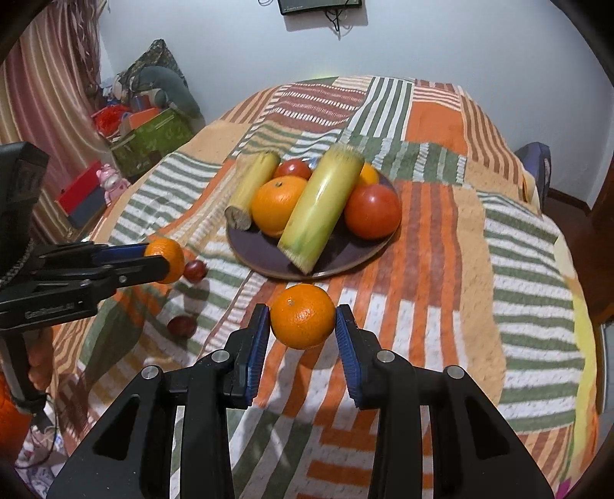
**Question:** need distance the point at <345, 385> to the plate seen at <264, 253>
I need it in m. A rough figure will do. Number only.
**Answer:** 0.14

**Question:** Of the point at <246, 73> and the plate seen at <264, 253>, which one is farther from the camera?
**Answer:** point at <246, 73>

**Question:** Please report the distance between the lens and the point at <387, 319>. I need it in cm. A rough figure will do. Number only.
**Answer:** 16

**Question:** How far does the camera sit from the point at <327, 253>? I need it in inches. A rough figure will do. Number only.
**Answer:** 8

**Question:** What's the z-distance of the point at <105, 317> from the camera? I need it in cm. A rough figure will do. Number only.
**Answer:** 19

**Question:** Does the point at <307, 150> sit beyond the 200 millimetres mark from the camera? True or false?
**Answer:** true

